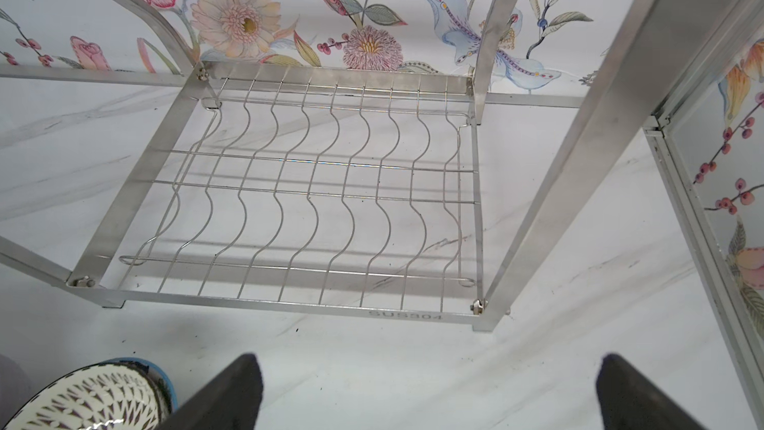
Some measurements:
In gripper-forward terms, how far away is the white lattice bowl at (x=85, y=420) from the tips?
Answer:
About 4.1 inches.
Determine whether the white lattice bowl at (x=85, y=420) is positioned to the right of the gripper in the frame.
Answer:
No.
